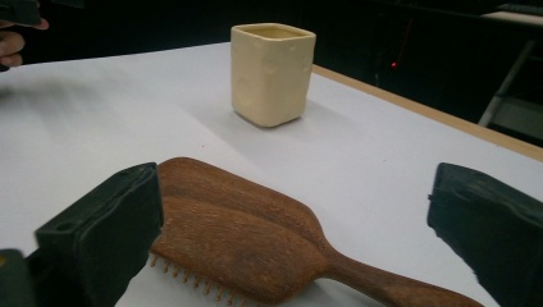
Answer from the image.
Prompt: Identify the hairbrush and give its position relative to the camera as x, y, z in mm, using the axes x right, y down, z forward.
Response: (-20, 45, 163)

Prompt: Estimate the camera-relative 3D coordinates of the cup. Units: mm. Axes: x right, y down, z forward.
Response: (3, -91, 307)

